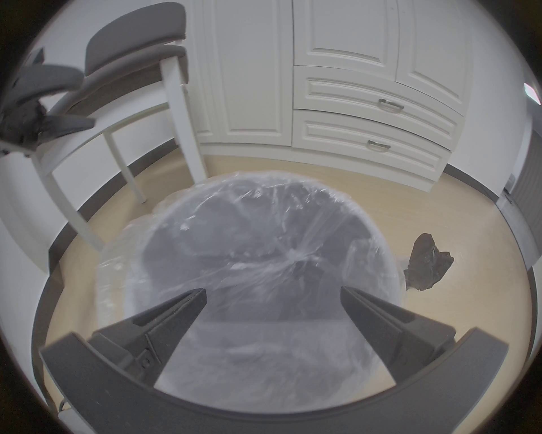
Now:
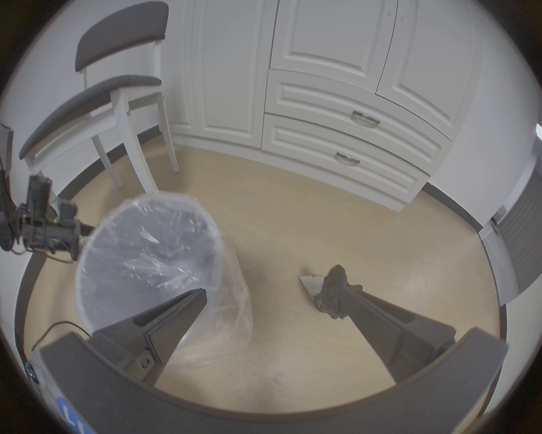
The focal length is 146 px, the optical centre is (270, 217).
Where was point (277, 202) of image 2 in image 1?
hidden
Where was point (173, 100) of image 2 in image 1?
[190, 108]
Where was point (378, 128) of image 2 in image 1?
[403, 113]
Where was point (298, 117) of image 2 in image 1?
[328, 109]
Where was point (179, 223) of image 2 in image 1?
[279, 205]
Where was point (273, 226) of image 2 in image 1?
hidden
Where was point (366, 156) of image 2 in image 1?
[395, 141]
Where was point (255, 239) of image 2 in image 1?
hidden
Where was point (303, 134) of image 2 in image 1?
[334, 126]
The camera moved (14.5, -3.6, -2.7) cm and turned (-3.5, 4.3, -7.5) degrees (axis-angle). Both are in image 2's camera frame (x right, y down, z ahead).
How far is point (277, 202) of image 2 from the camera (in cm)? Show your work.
Match in image 1: hidden, so can't triangulate
Estimated depth ≈ 57.4 cm
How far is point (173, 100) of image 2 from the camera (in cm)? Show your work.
Match in image 1: (190, 108)
Lens distortion: too large to triangulate
Estimated depth ≈ 59.5 cm
